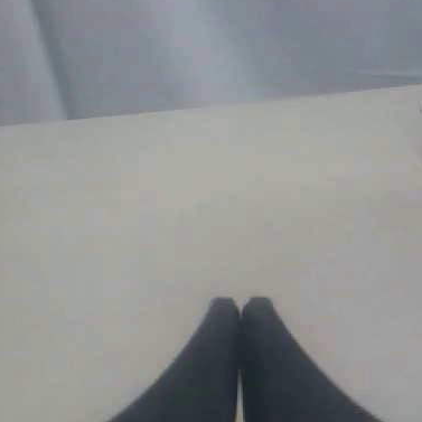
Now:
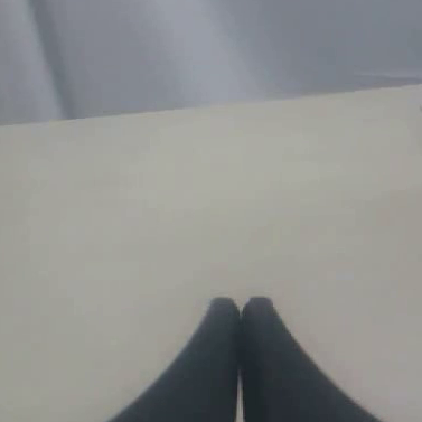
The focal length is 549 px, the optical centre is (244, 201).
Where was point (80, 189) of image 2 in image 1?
[77, 188]
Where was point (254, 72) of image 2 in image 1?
[251, 72]
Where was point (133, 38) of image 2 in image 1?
[132, 39]
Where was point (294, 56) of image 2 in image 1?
[291, 57]
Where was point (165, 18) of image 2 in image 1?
[163, 19]
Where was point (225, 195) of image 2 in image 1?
[220, 193]
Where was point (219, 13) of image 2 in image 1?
[217, 15]
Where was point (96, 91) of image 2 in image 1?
[95, 91]
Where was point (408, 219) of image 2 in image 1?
[398, 218]
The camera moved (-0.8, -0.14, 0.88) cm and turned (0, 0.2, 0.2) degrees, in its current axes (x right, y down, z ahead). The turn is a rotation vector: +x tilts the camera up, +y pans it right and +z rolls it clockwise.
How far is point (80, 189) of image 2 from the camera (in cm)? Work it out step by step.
Same point in image 1: (77, 188)
Lens distortion: small
Without the rotation = (77, 188) rotated by (0, -0.2, -0.2) degrees = (75, 189)
Disparity in x = 75 - 80 = -5 px, too small to triangulate
Depth by eye: about 56.8 cm
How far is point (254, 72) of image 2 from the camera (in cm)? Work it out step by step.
Same point in image 1: (251, 72)
Lens distortion: small
Without the rotation = (251, 72) rotated by (0, -0.2, -0.2) degrees = (249, 72)
Disparity in x = 249 - 254 = -5 px, too small to triangulate
Depth by eye: about 80.7 cm
